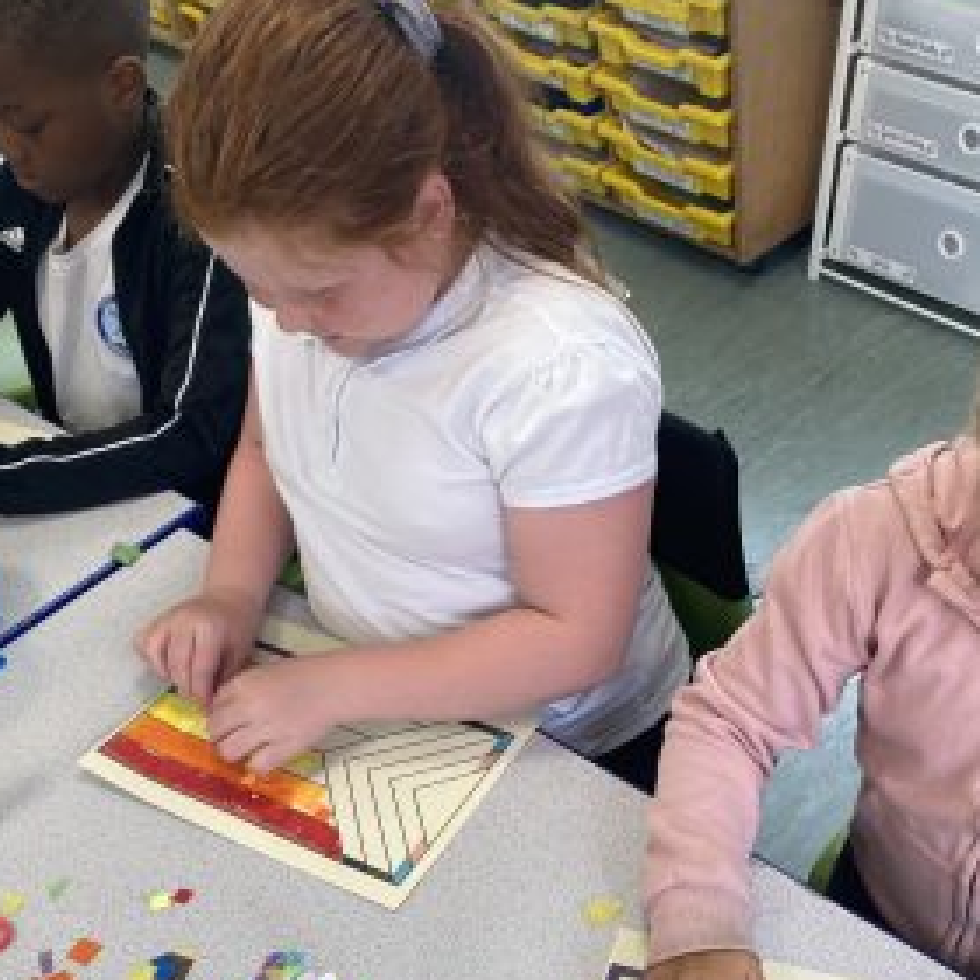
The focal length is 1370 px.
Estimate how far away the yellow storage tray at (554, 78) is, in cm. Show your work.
Opposite edges: (514, 60), (598, 85)
Physical span ~ 18.1 cm
Span in pixels = sqrt((598 - 514)**2 + (85 - 60)**2) = 88 px
Depth = focal length * physical span / span in pixels = 1370 * 18.1 / 88 = 281.8 cm
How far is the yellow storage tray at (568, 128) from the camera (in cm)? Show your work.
Opposite edges: (533, 109), (602, 114)
Physical span ~ 14.7 cm
Span in pixels = sqrt((602 - 533)**2 + (114 - 109)**2) = 69 px
Depth = focal length * physical span / span in pixels = 1370 * 14.7 / 69 = 291.9 cm
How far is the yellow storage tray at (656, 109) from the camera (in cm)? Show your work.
Opposite edges: (599, 86), (732, 133)
Physical span ~ 28.0 cm
Span in pixels = sqrt((732 - 599)**2 + (133 - 86)**2) = 141 px
Depth = focal length * physical span / span in pixels = 1370 * 28.0 / 141 = 272.1 cm
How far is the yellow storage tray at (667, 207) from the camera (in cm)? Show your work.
Opposite edges: (602, 183), (734, 233)
Physical span ~ 29.9 cm
Span in pixels = sqrt((734 - 602)**2 + (233 - 183)**2) = 141 px
Depth = focal length * physical span / span in pixels = 1370 * 29.9 / 141 = 290.5 cm
